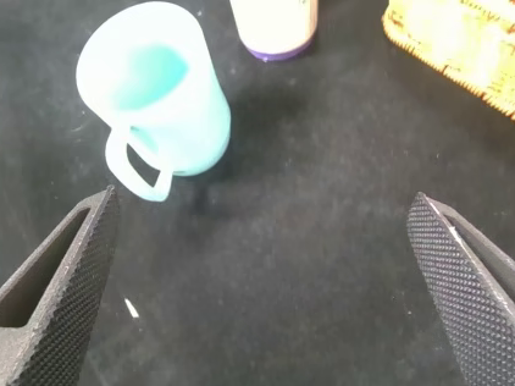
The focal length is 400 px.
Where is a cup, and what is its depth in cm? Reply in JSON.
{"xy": [148, 86], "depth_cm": 25.4}
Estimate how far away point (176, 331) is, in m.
0.27
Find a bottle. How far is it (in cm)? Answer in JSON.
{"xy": [276, 22], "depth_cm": 28.4}
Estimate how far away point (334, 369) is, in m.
0.23
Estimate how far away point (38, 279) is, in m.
0.09
